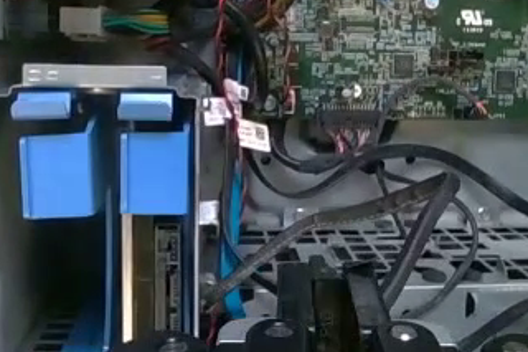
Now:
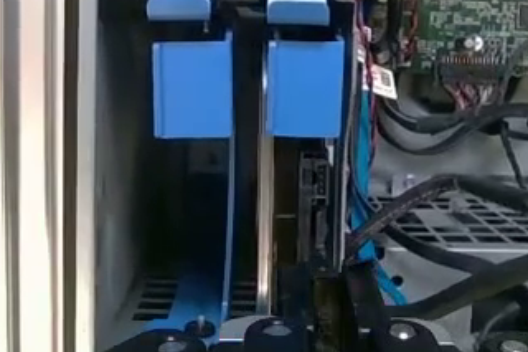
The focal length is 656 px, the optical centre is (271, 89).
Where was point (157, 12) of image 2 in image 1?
[20, 113]
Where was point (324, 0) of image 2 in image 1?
[169, 97]
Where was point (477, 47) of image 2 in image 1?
[356, 94]
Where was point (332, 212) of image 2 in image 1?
[184, 274]
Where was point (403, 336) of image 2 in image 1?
on the gripper
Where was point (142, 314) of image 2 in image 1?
out of view
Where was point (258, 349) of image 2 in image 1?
on the gripper
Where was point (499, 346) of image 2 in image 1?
on the gripper
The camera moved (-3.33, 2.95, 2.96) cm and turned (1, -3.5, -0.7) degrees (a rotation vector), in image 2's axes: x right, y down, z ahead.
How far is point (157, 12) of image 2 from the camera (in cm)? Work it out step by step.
Same point in image 1: (20, 113)
Lens distortion: small
With the camera's turn undone = (20, 113) rotated by (-1, 3.5, 0.7) degrees = (64, 121)
Shift in y = 121 − 12 = 109 px
Pixels from centre = 121 − 89 = 32 px
Depth = (focal length × move down − pixels from centre × move ahead) / shift = (656 × 2.95 − 32 × 2.96) / 109 = (1935.2 − 94.72) / 109 = 1840.48 / 109 = 16.9 cm
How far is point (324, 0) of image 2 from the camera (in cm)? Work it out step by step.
Same point in image 1: (169, 97)
Lens distortion: small
With the camera's turn undone = (169, 97) rotated by (-1, 3.5, 0.7) degrees = (210, 107)
Shift in x = 210 − 324 = -114 px
Pixels from centre = 210 − 271 = -61 px
Depth = (focal length × move right − pixels from centre × move ahead) / shift = (656 × (-3.33) − (-61) × 2.96) / (-114) = (-2184.48 − (-180.56)) / (-114) = -2003.92 / (-114) = 17.6 cm
